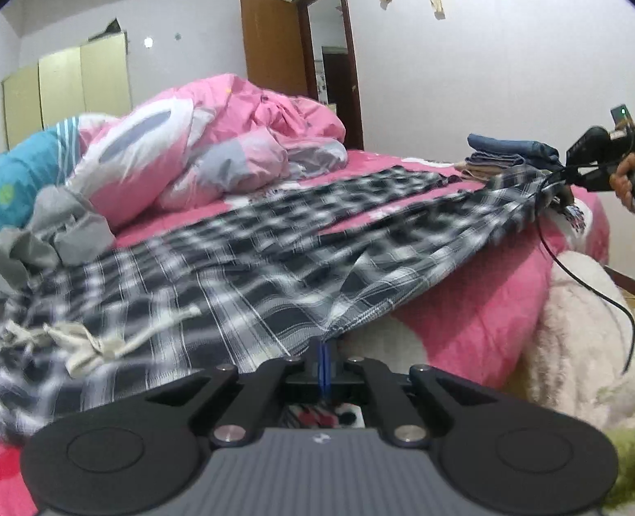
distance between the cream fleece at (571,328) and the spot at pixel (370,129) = 2107 millimetres
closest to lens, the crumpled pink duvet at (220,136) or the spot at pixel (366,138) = The crumpled pink duvet at (220,136)
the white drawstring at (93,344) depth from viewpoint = 214 millimetres
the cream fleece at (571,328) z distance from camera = 247 millimetres
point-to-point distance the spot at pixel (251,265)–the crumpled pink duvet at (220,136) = 597 millimetres
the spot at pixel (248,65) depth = 2086 millimetres
